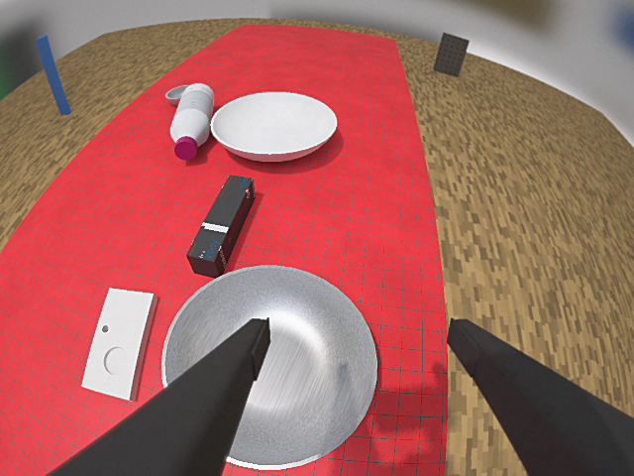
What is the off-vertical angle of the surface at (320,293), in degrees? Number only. 31
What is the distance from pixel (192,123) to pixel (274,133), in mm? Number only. 125
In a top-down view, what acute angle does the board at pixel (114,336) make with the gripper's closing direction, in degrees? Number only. 88
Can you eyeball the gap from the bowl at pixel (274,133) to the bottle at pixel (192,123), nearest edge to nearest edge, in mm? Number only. 7
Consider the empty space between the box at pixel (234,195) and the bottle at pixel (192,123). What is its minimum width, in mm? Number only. 78
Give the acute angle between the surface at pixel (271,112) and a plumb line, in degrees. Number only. 53
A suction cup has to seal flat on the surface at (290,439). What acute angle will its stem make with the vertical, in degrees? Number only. 40
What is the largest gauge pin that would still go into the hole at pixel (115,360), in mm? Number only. 26
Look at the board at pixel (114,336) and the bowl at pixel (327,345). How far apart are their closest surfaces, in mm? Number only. 43
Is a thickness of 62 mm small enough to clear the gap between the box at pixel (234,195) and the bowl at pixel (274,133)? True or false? False
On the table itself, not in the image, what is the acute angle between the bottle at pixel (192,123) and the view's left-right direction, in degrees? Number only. 79
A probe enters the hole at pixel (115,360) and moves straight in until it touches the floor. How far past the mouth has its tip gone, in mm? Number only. 4
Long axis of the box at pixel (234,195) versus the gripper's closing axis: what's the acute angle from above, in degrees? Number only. 82
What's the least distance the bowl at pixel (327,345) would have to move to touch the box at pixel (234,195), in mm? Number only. 21
